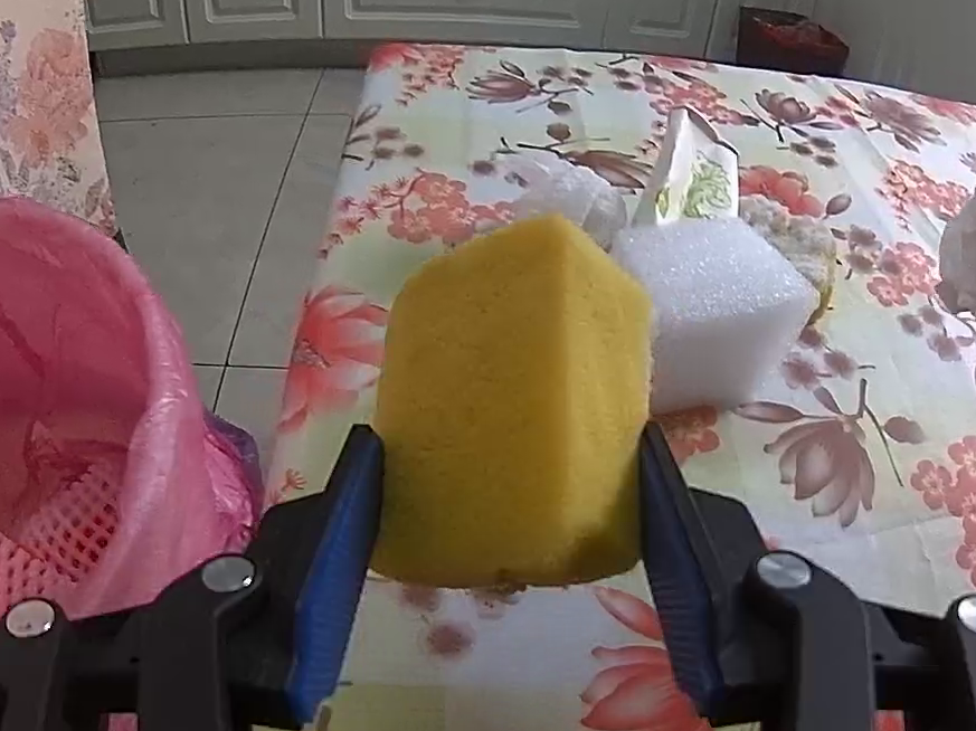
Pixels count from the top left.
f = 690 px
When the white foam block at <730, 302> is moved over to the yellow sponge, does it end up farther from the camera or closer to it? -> Closer
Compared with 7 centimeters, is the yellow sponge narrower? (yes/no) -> Yes
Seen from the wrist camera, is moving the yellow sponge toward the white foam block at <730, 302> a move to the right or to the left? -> Right
